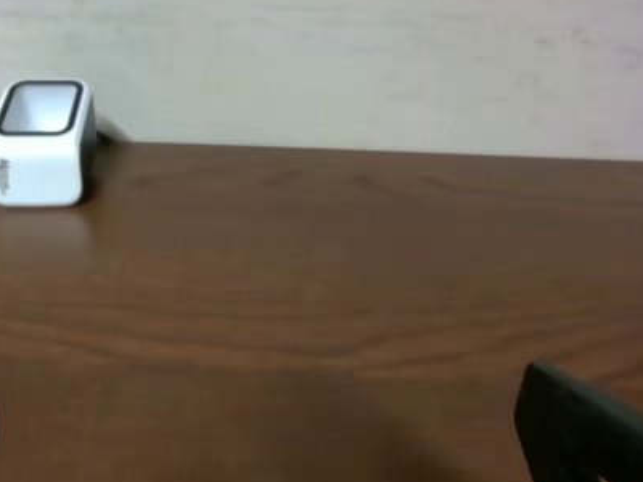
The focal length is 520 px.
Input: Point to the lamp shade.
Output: not in view
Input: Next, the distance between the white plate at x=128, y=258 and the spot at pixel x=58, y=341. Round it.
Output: not in frame
